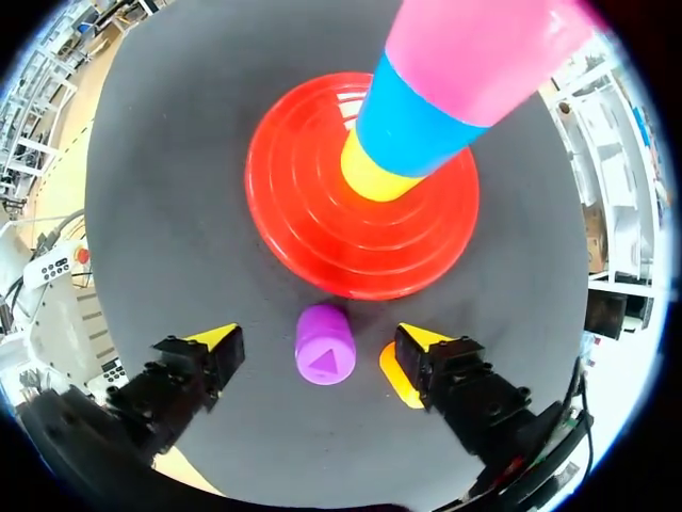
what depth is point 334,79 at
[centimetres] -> The camera is 13.3 centimetres from point 334,79.
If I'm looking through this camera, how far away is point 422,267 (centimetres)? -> It's roughly 13.5 centimetres from the lens.
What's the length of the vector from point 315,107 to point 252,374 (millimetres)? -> Around 206 millimetres, point to point.
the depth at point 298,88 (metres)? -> 0.133 metres or so.
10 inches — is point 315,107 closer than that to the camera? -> yes
